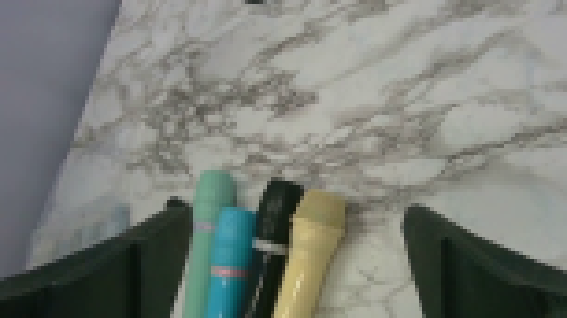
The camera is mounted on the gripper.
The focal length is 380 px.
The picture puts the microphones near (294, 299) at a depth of 32.6 cm.
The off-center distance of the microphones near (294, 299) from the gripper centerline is 0.8 cm left.
